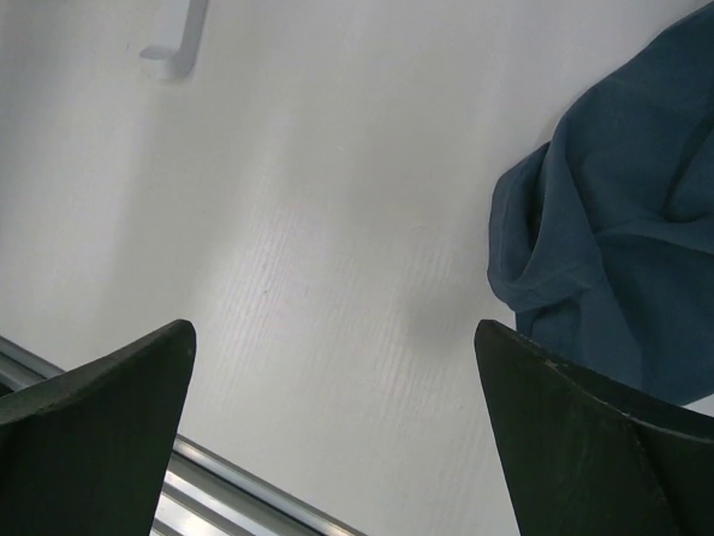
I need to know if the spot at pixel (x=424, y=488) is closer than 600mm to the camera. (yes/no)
yes

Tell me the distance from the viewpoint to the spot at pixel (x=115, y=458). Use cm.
About 9.6cm from the camera.

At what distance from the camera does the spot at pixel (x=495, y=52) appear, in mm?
Around 289mm.

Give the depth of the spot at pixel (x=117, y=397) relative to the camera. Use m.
The spot at pixel (x=117, y=397) sits about 0.096m away.

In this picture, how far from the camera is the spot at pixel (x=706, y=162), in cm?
22.9cm from the camera.

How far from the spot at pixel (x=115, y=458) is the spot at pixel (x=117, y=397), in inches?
Around 0.5in.

